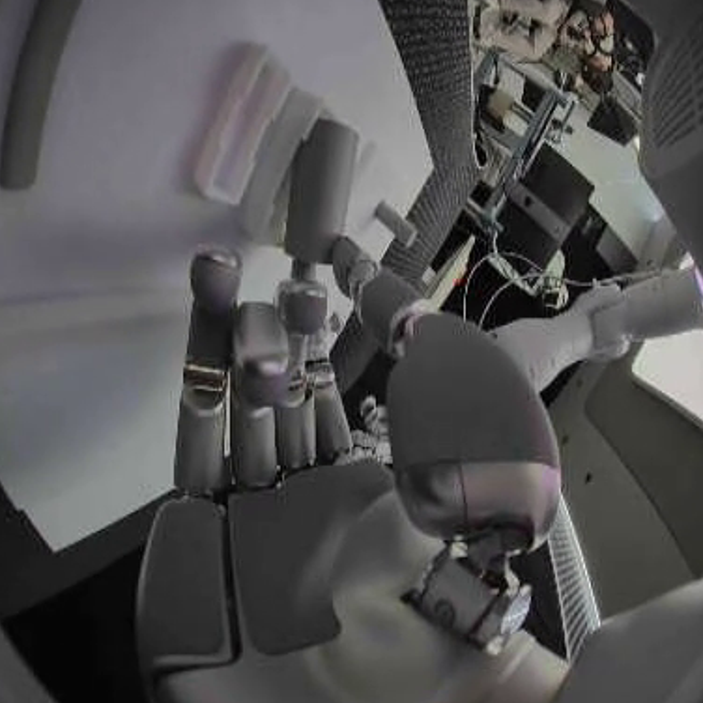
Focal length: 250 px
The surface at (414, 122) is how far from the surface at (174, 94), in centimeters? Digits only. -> 20.0
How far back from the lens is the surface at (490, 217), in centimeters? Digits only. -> 98.7
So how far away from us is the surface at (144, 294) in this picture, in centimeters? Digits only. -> 10.0
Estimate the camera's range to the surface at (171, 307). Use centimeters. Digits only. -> 11.9
